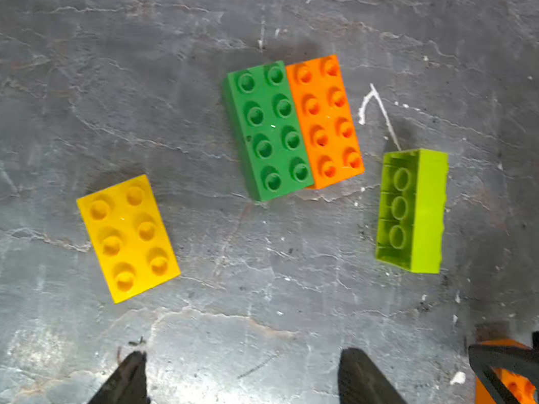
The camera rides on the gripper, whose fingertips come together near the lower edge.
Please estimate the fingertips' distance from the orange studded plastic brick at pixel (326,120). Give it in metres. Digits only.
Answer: 0.129
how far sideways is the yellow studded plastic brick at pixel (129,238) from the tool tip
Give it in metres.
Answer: 0.054 to the left
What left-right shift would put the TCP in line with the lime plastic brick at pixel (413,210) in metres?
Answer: 0.093 to the right
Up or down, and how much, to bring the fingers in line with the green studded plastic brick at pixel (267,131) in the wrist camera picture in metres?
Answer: 0.030 up
